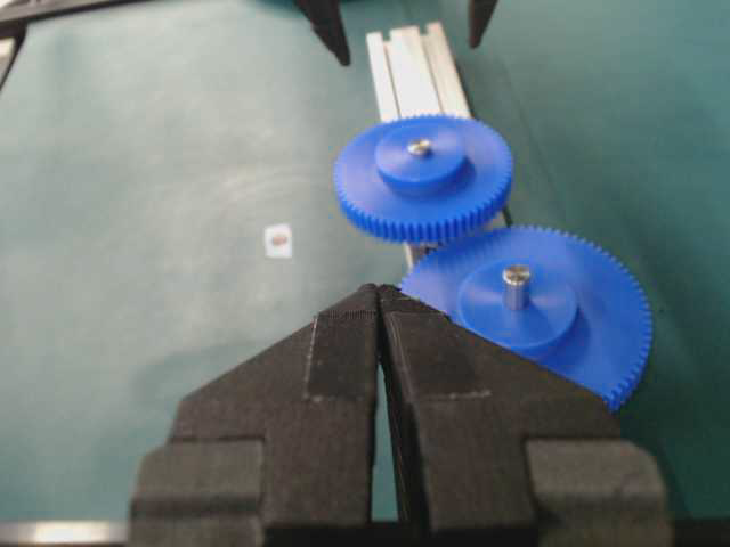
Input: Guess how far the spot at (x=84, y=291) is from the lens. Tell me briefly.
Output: Estimated at 20.3 inches.
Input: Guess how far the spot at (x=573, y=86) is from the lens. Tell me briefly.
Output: Estimated at 23.3 inches.
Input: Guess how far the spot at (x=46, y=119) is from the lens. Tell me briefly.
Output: Estimated at 26.9 inches.
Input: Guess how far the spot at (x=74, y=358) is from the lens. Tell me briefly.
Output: Estimated at 18.7 inches.
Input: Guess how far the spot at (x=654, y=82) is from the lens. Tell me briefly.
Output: Estimated at 22.8 inches.
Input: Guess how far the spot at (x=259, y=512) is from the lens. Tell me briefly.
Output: Estimated at 3.1 inches.
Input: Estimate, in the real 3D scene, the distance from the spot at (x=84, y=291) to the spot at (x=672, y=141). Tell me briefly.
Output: roughly 16.9 inches
